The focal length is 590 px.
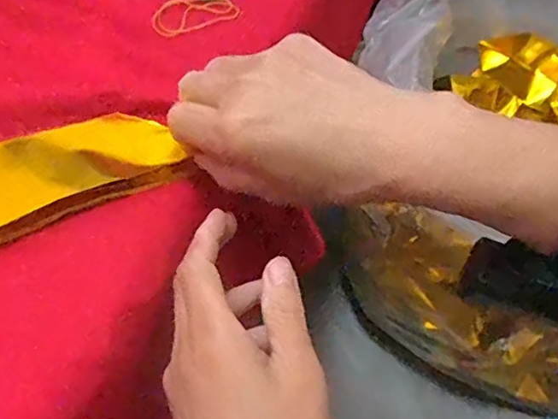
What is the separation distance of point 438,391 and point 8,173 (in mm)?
699

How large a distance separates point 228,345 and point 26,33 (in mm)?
255

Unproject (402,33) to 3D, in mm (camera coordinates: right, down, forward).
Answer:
(119, -169, 569)

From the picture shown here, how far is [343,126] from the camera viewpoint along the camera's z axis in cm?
26.5

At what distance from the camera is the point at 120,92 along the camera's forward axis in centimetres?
36.1

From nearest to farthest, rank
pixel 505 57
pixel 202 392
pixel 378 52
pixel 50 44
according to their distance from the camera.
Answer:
1. pixel 202 392
2. pixel 50 44
3. pixel 378 52
4. pixel 505 57

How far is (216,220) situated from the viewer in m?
0.304

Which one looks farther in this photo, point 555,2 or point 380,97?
point 555,2

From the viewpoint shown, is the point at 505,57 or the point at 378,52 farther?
the point at 505,57

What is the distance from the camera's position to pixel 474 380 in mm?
769

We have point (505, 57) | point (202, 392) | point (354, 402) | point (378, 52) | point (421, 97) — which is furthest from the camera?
point (354, 402)

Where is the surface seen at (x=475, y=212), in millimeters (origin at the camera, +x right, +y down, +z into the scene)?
(89, 1, 271)

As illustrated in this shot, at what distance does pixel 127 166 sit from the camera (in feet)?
1.033

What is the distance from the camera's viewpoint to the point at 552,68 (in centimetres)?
64.2

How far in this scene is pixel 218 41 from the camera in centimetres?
40.1

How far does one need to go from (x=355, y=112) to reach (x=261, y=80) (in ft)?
0.149

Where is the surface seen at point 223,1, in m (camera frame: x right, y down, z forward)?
(-0.041, -0.151, 0.422)

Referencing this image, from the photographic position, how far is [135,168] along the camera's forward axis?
31.5cm

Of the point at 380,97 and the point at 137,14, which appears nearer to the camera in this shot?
the point at 380,97

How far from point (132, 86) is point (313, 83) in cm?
14.4

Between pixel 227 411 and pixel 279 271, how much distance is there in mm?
67

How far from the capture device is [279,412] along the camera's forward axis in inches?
9.66

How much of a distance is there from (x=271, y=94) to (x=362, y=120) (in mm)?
43
